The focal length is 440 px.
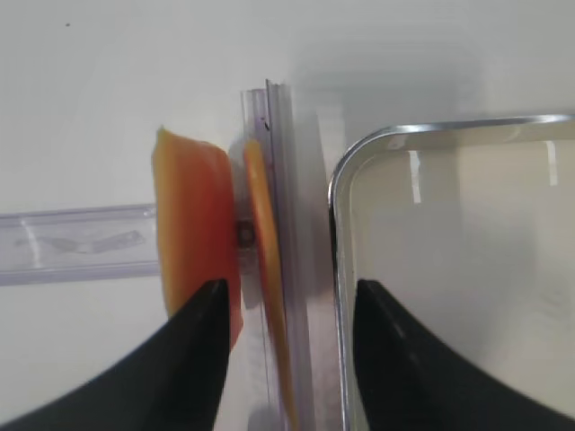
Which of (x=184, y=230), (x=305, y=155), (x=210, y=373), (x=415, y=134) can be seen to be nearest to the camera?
(x=210, y=373)

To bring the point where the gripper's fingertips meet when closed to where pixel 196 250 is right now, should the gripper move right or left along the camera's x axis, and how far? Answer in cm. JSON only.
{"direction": "left", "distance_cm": 2.8}

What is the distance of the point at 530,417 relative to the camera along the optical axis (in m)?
0.061

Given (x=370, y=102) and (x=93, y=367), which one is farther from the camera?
(x=93, y=367)

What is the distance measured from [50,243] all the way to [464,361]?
20.4cm

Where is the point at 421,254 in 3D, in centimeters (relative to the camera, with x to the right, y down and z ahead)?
(6.5, 2.8, 21.3)

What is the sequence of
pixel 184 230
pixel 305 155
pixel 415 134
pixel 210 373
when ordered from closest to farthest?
pixel 210 373, pixel 184 230, pixel 415 134, pixel 305 155

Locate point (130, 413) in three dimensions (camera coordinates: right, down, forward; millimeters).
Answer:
(-21, 30, 60)

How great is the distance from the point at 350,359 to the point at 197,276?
11.7cm

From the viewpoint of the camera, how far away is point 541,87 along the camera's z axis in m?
0.199

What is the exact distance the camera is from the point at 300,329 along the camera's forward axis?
0.218 meters

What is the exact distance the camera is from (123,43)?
0.678 ft

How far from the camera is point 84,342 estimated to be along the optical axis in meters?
0.224

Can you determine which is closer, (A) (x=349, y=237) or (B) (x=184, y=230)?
(B) (x=184, y=230)

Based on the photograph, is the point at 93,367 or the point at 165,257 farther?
the point at 93,367

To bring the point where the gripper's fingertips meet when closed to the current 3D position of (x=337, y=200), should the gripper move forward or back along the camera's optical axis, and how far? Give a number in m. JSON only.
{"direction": "forward", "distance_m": 0.084}

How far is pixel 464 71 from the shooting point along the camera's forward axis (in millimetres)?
201

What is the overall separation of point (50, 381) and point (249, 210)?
0.137m

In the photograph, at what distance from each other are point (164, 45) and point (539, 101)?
0.173m

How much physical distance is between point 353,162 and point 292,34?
0.065 meters

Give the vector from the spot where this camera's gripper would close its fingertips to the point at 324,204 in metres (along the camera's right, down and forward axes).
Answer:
(0.016, -0.024, 0.089)

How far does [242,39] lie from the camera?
20.3 cm

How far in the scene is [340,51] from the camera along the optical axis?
20.2cm

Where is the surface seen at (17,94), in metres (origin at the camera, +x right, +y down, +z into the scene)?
(-0.129, -0.048, 0.212)

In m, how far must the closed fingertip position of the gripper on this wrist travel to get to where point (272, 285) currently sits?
0.008

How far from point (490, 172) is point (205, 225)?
140 millimetres

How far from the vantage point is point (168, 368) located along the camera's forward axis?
0.074 metres
